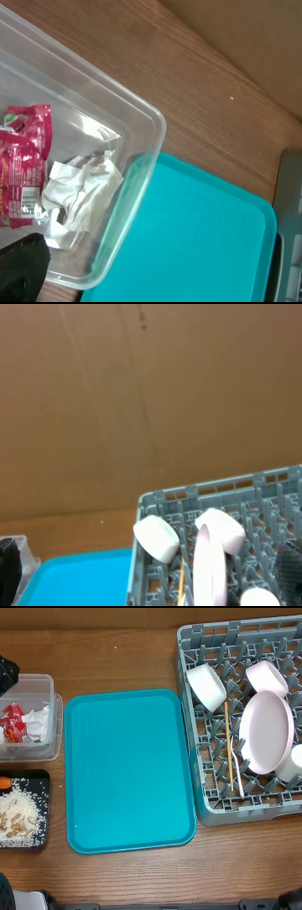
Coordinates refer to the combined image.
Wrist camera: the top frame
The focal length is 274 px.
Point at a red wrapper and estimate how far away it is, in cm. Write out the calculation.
Position in the image: (8, 175)
Edge pixels: (12, 227), (16, 106)
Size in the image = √((16 - 12)² + (227 - 106)²) = 121 px
Actual size ≈ 12.5 cm
Distance from the camera = focal length · actual size / size in the image = 274 · 12.5 / 121 = 28.3 cm
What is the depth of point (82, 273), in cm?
32.9
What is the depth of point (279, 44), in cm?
42.7
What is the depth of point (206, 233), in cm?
42.8
